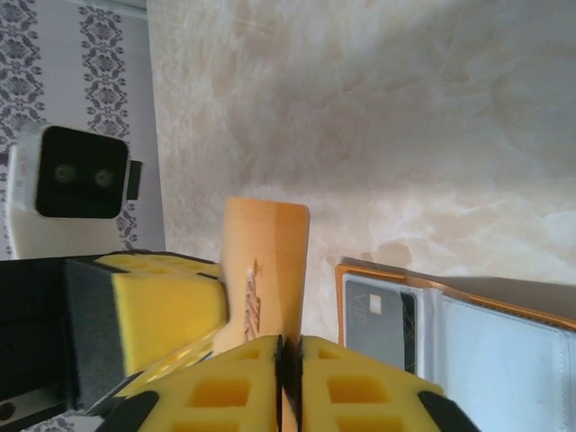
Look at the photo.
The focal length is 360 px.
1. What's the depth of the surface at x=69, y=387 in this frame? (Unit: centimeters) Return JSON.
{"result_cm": 14.3}
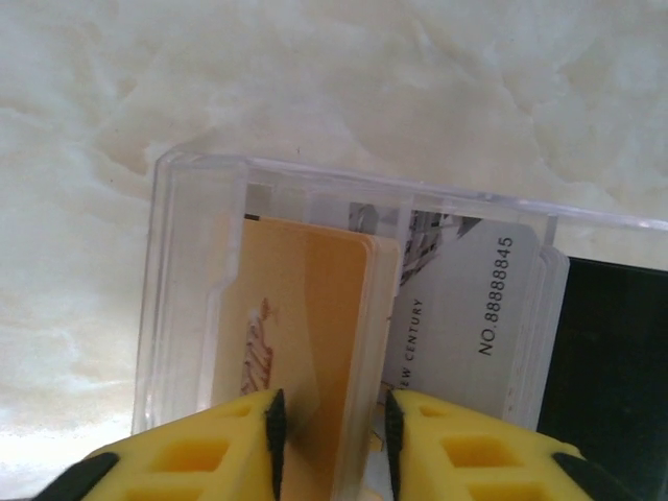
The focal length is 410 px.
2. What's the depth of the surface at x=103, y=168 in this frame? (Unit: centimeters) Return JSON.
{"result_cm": 11.0}
